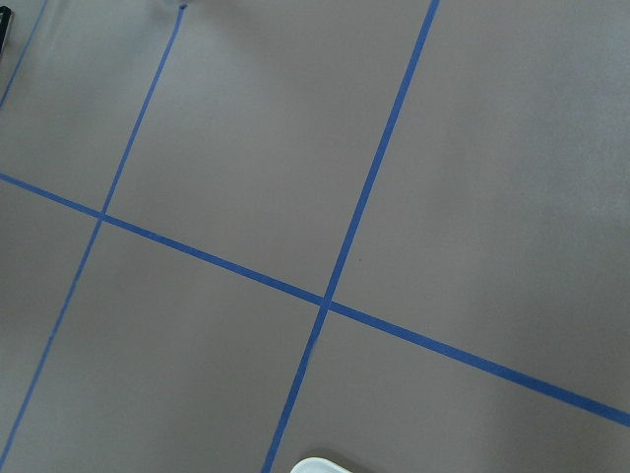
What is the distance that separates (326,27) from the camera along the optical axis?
58.5cm

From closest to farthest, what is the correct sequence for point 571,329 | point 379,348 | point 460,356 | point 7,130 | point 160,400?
point 571,329, point 460,356, point 379,348, point 160,400, point 7,130

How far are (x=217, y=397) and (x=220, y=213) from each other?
0.225m

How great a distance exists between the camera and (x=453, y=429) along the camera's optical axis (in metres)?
0.414

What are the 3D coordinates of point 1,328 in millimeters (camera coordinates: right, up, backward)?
(-500, -149, -720)

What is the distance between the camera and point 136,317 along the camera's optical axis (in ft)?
1.986

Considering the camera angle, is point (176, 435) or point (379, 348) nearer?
point (379, 348)

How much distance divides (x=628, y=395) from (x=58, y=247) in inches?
29.30

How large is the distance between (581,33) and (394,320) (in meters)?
0.340

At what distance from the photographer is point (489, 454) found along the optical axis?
1.303 feet

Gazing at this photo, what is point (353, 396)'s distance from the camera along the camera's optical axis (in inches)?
18.07

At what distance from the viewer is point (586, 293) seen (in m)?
0.395

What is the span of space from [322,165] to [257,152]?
9.8 cm

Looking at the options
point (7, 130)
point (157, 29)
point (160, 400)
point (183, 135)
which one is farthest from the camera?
point (7, 130)

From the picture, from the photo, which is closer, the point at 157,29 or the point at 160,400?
the point at 160,400

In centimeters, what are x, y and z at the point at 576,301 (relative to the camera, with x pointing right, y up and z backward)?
(22.8, -5.8, -39.7)

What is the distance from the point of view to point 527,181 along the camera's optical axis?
1.434ft

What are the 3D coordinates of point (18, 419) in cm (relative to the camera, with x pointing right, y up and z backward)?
(-43.2, -26.8, -65.7)

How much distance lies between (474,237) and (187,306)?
0.354 meters

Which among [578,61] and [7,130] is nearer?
[578,61]

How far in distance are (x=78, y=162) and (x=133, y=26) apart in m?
0.245

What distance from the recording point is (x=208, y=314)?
0.557 m

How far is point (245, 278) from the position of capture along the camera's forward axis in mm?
547
